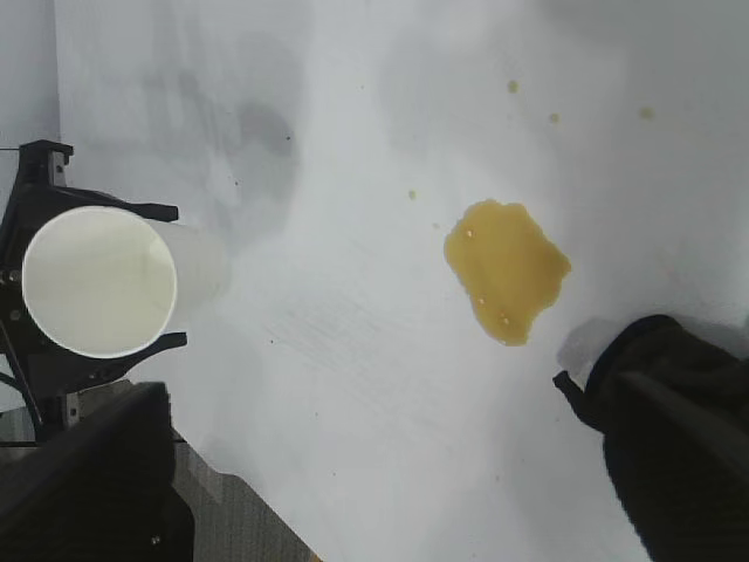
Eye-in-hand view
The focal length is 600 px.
How far off is the stain @ 510,269 from whoever took this picture?
11.8 in
Does the stain @ 510,269 surpass 1 in in width? (Y/N)
Y
